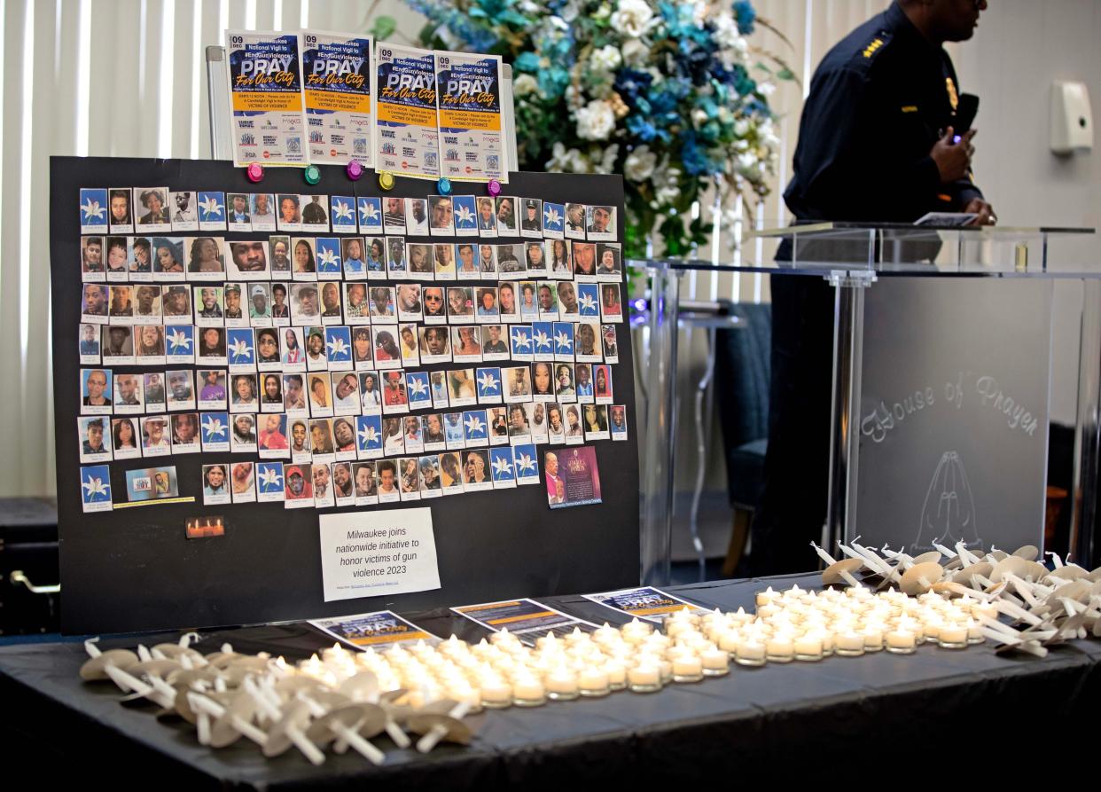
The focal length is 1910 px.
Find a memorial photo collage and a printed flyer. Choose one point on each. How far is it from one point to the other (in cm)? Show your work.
Memorial photo collage: at (341, 345), depth ≈ 366.4 cm
Printed flyer: at (523, 618), depth ≈ 352.0 cm
Offset across the image ≈ 61.6 cm
Depth offset = 366.4 - 352.0 = 14.4 cm
Total distance = √(offset across the image² + depth offset²) = √(61.6² + 14.4²) = 63.3 cm
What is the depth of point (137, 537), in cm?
349.4
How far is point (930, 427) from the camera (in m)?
4.764
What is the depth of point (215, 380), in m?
3.563
